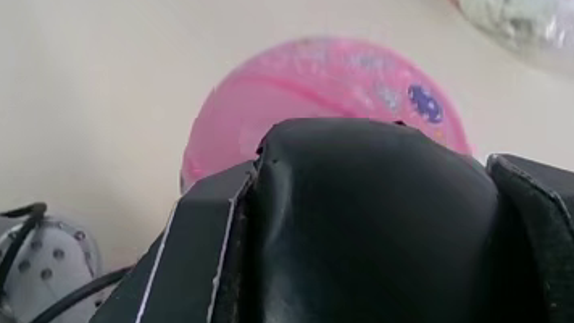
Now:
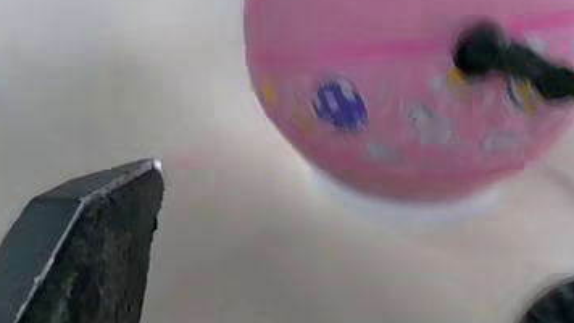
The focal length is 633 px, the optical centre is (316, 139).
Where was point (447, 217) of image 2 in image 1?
out of view
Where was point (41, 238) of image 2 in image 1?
on the gripper
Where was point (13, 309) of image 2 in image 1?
on the gripper
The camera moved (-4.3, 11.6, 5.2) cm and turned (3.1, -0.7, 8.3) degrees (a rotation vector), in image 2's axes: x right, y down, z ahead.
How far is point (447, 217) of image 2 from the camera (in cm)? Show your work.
Match in image 1: out of view, so can't triangulate
Depth: about 32.4 cm
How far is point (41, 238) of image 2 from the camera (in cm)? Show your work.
Match in image 1: it moves with the camera, so can't triangulate
Depth: about 6.8 cm
